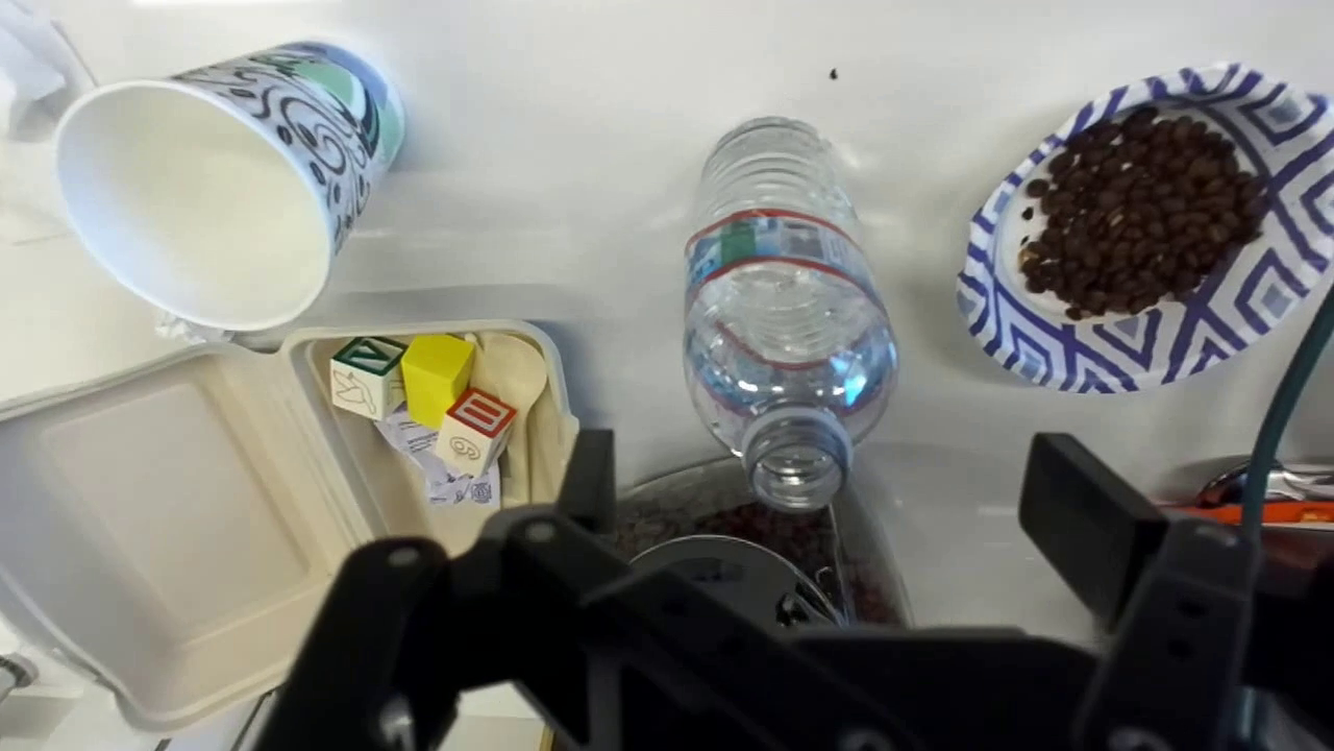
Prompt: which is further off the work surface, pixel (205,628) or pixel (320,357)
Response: pixel (205,628)

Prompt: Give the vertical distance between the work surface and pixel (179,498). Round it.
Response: 4 centimetres

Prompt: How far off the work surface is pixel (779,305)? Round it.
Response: 14 centimetres

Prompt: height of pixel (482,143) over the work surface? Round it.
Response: 0 centimetres

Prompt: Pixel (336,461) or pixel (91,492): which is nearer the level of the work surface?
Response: pixel (336,461)

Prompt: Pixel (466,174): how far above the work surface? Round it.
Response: 0 centimetres

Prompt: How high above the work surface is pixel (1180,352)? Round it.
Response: 3 centimetres

